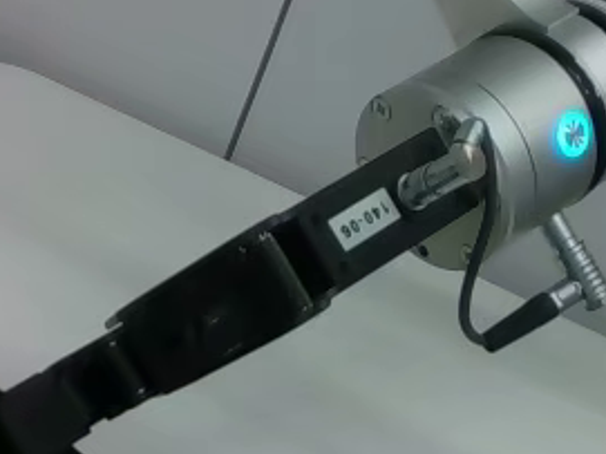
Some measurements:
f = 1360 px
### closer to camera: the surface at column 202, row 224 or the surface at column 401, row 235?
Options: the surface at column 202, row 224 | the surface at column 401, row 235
the surface at column 401, row 235

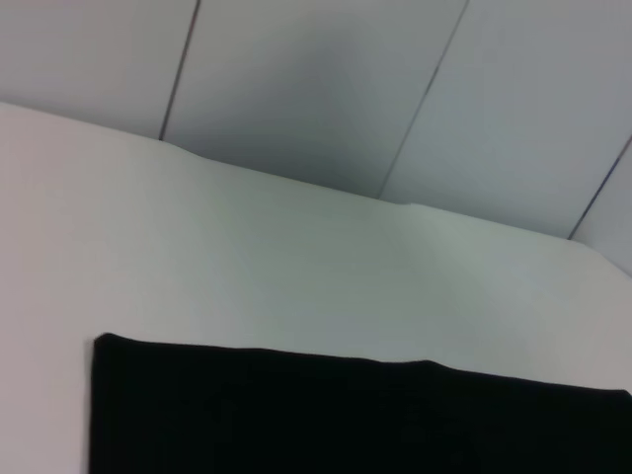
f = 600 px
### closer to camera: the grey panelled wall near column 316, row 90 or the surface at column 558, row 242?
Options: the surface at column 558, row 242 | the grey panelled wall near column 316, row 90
the grey panelled wall near column 316, row 90

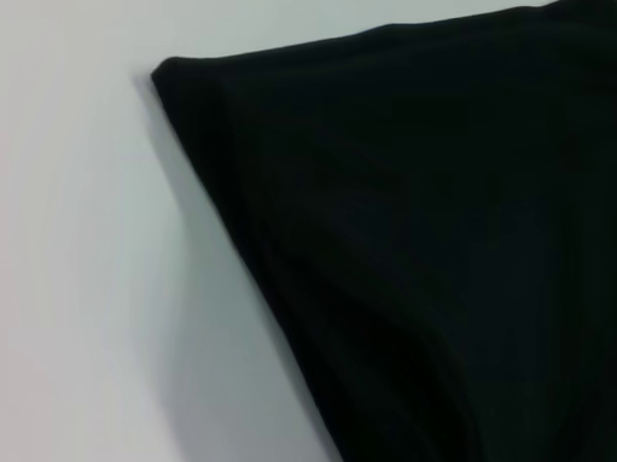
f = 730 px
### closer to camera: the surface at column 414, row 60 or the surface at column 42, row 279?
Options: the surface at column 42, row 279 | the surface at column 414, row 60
the surface at column 42, row 279

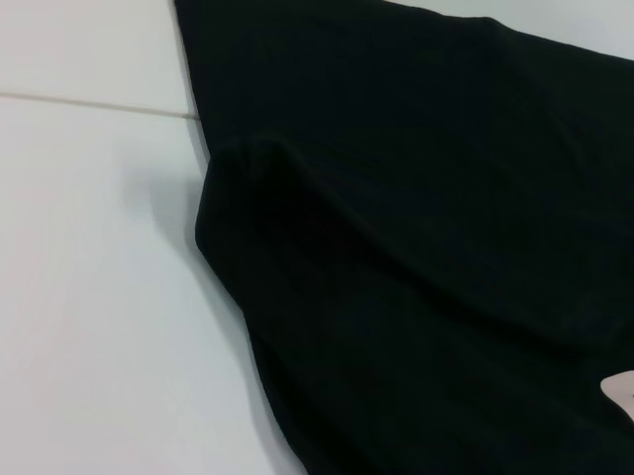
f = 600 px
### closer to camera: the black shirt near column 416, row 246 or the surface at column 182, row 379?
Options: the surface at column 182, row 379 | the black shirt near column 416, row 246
the surface at column 182, row 379

